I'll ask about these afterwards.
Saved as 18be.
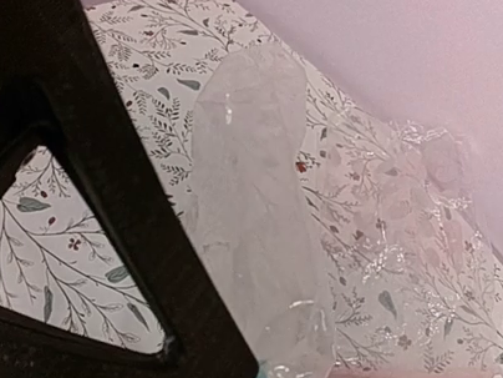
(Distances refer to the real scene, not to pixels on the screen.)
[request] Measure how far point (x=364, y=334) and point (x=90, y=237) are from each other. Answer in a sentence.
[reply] My estimate is 27.8 centimetres.
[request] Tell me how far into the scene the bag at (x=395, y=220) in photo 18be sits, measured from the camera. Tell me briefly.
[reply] 49.5 centimetres or so.
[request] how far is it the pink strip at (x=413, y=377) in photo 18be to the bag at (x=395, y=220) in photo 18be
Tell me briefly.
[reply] Approximately 19.2 centimetres.
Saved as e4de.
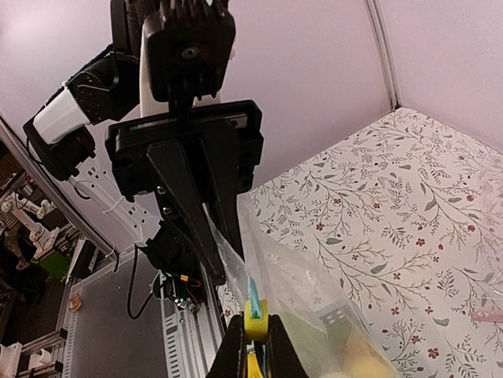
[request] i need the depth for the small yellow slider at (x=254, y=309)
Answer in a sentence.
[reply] It's 9.0 centimetres away.
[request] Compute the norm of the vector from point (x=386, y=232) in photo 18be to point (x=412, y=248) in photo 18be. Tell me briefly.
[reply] Looks like 3.9 centimetres.
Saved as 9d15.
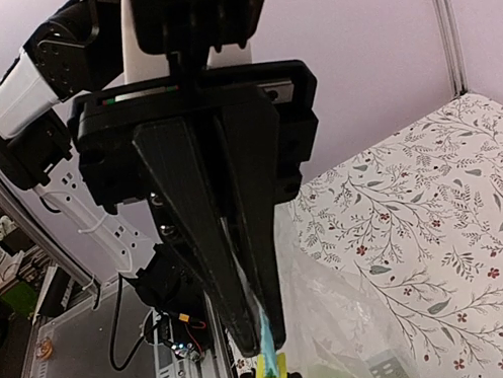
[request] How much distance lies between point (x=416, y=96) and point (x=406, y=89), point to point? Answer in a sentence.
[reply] The distance is about 3.9 centimetres.
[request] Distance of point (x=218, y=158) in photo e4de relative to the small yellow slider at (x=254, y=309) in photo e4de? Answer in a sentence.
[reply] The distance is about 8.2 centimetres.
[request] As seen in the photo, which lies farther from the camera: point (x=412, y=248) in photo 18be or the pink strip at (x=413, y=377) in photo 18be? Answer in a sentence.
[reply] Point (x=412, y=248) in photo 18be is further away.
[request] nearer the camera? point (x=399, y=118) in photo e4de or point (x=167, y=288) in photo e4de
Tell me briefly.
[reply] Looks like point (x=167, y=288) in photo e4de.
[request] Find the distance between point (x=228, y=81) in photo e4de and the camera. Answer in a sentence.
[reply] The camera is 61.1 centimetres from point (x=228, y=81) in photo e4de.
